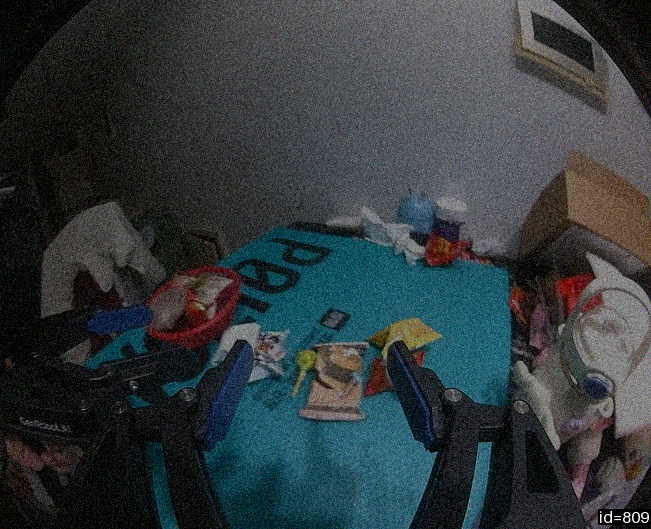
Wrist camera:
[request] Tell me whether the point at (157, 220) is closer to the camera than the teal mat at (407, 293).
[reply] no
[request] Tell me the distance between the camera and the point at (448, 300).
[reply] 358mm
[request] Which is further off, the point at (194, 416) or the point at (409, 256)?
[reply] the point at (409, 256)
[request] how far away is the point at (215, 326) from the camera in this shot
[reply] 318mm
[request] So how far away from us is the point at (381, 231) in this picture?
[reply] 515mm
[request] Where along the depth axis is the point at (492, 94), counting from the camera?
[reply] 302mm
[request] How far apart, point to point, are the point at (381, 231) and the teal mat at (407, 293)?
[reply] 177mm
